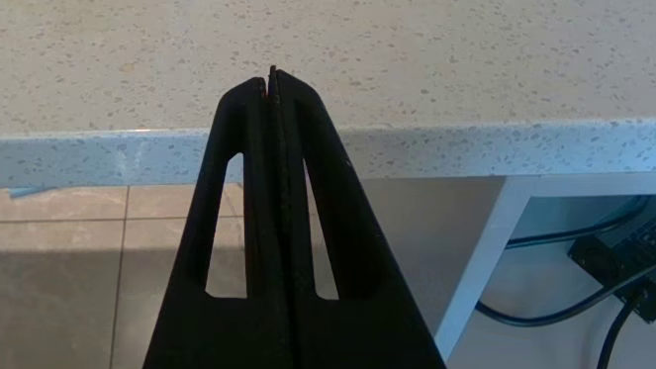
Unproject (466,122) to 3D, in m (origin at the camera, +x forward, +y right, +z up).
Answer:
(0.308, 0.062, 0.030)

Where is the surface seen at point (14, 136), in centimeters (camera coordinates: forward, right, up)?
(27.3, -14.5, 2.2)

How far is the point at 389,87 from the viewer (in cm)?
31.5

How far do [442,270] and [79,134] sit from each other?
0.247m

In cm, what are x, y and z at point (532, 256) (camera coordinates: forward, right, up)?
(74.3, 21.4, -7.5)

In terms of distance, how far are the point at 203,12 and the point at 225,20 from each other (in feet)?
0.046

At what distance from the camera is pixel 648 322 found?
0.690 meters

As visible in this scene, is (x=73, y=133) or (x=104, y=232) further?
(x=104, y=232)

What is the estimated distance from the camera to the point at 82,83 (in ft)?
0.976

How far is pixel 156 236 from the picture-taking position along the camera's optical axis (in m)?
1.217

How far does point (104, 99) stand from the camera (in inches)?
11.50

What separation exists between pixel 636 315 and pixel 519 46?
1.508 ft

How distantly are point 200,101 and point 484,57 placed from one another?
14.7cm

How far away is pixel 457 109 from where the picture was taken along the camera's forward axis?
31.2cm

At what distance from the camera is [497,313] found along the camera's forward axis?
0.680m

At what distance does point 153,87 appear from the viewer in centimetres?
30.0

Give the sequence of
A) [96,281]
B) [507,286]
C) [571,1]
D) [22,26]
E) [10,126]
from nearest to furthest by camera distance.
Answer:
[10,126] < [22,26] < [571,1] < [507,286] < [96,281]

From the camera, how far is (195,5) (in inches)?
13.46

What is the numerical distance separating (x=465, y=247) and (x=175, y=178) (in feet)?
0.592

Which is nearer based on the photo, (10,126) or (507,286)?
(10,126)

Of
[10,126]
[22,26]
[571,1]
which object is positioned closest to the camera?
[10,126]

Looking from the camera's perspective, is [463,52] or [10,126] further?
[463,52]

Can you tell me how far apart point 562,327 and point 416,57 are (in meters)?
0.453
